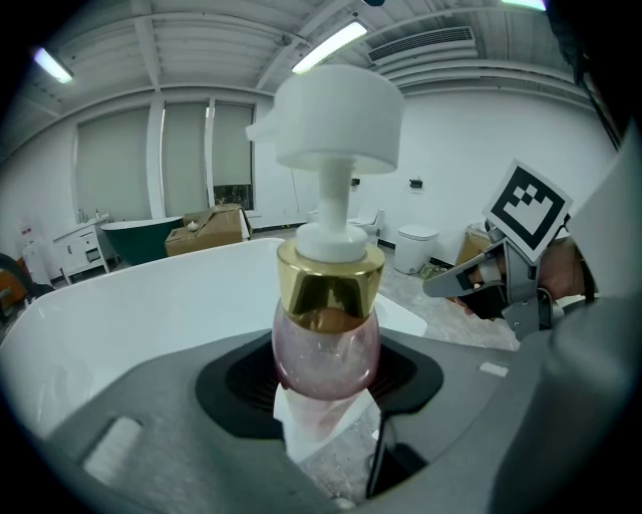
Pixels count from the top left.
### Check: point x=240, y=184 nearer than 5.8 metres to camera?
yes

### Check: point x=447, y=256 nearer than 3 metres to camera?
yes

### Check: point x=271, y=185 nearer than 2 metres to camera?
no

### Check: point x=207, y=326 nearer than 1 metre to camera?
yes

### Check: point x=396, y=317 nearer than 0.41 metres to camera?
yes

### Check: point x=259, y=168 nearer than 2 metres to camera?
no

